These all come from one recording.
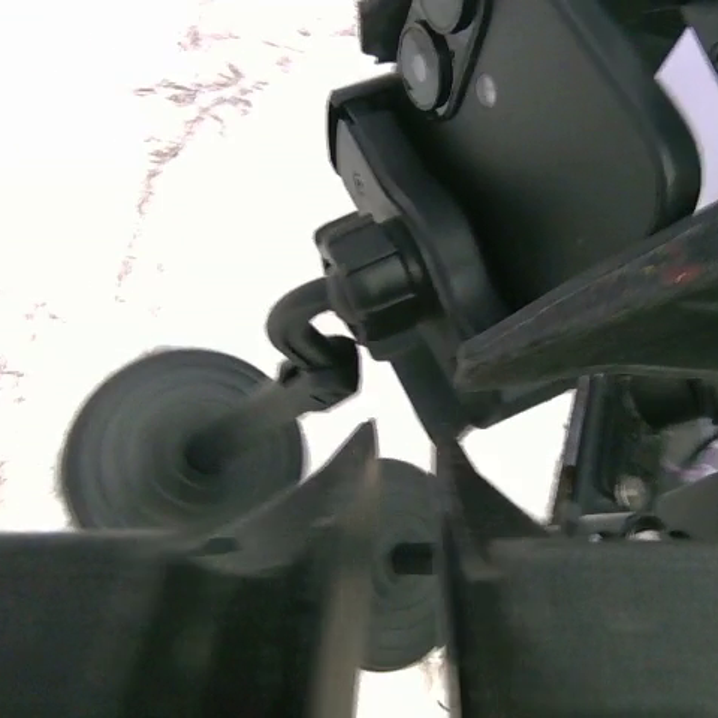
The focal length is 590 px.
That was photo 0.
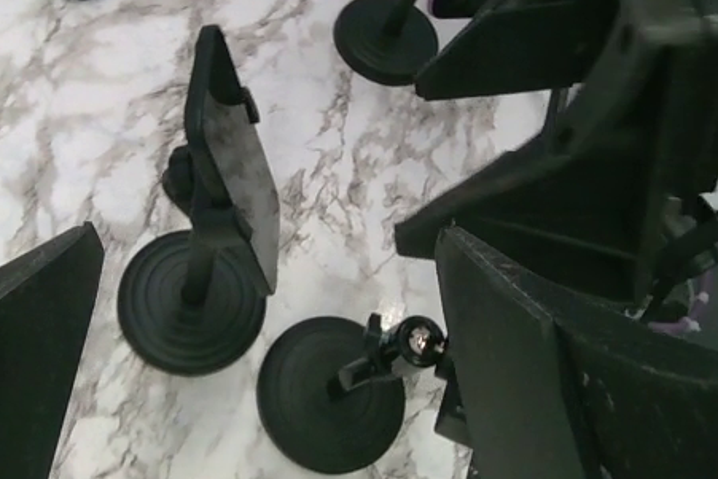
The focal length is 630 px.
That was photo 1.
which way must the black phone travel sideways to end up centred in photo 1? right
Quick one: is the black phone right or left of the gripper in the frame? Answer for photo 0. right
